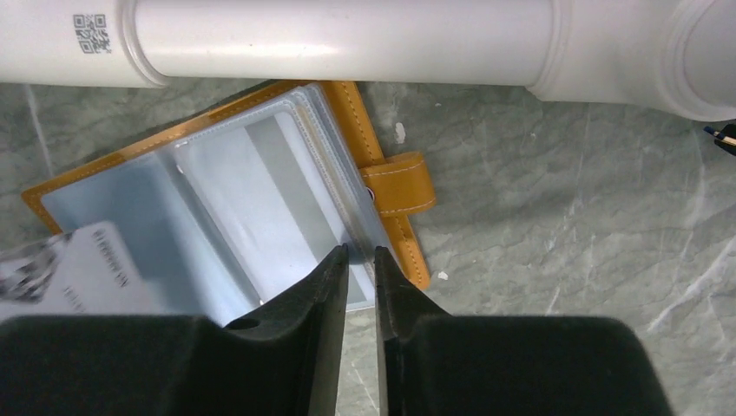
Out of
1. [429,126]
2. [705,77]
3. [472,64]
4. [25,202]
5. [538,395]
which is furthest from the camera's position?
[25,202]

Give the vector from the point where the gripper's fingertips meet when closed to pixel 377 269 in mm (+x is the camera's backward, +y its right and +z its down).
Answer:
(34, 7, 0)

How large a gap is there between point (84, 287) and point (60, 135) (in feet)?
0.234

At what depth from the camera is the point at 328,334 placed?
90mm

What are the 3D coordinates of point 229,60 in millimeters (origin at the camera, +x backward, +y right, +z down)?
(-115, -44, -45)

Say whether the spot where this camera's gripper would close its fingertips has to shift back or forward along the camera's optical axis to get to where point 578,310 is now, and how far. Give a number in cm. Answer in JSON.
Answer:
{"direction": "forward", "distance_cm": 2.2}

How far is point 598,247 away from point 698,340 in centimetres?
7.2

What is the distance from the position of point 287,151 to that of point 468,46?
73 millimetres

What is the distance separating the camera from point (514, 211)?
0.509 feet

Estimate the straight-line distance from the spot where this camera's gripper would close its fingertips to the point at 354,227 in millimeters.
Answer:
11

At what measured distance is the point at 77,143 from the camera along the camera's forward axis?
0.162 meters

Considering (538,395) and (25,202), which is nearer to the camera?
(538,395)

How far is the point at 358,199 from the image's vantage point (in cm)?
14.5

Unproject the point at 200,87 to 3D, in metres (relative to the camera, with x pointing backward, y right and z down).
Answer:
(-0.147, -0.068, -0.046)

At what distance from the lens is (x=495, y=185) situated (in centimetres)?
15.1

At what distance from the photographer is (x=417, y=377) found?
3.4 centimetres

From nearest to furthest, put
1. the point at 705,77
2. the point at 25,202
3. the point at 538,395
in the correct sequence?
the point at 538,395
the point at 705,77
the point at 25,202

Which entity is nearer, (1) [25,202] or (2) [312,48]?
(2) [312,48]

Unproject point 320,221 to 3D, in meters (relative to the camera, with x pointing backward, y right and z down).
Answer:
(-0.151, -0.022, 0.006)

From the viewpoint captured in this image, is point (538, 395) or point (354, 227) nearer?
point (538, 395)

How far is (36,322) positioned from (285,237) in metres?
0.124

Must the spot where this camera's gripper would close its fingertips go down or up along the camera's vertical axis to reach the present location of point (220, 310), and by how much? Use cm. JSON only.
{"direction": "down", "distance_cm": 3.1}

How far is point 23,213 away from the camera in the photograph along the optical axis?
0.592 ft

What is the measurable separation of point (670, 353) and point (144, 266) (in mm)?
250

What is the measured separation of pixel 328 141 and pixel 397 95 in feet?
0.103

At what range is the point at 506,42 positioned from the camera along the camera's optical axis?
0.104 metres

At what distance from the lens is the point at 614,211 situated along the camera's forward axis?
0.151 metres
